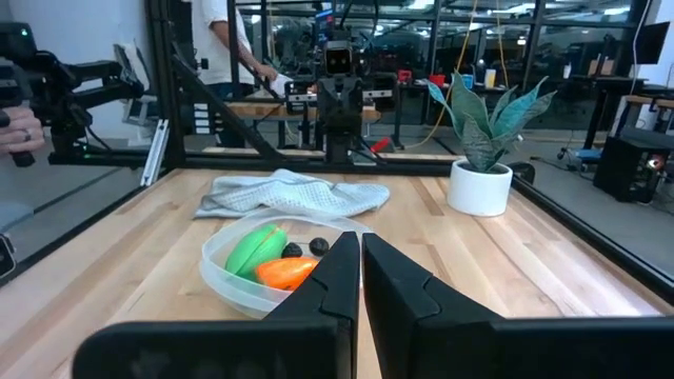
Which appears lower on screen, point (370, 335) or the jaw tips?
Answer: point (370, 335)
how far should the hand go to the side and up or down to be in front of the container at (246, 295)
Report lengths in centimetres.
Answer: left 8.9 cm, down 14.2 cm
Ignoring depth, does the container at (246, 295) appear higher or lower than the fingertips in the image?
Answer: lower
